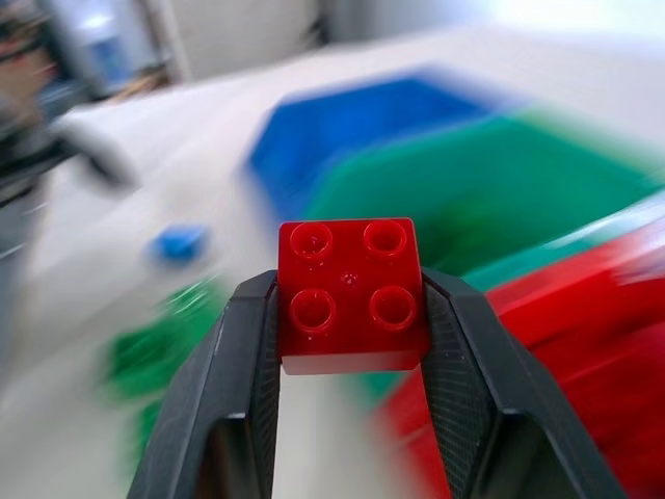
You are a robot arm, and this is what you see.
quick q: pixel <324, 183> under 50 cm from the cam? (yes/no) yes
What's the 3D distance the red block at <352, 294> to pixel <620, 253> (centimeters)? Answer in a sentence. The distance from the red block at <352, 294> to pixel <620, 253> is 12.1 cm.
I'd like to know how much farther pixel <620, 253> is than pixel <411, 325> from where the camera is. I need it in centimeters. Answer in a sentence. Pixel <620, 253> is more remote from the camera than pixel <411, 325> by 6.6 cm.
What is the true 3D distance from pixel <157, 253> to pixel <503, 126> (centimeters)? Answer in a sentence. The Euclidean distance from pixel <157, 253> to pixel <503, 126> measures 24.5 cm.
Which is closer to where the photo was taken from, pixel <503, 126> or the red block at <352, 294>? Answer in a sentence. Between pixel <503, 126> and the red block at <352, 294>, the one that comes first in depth is the red block at <352, 294>.
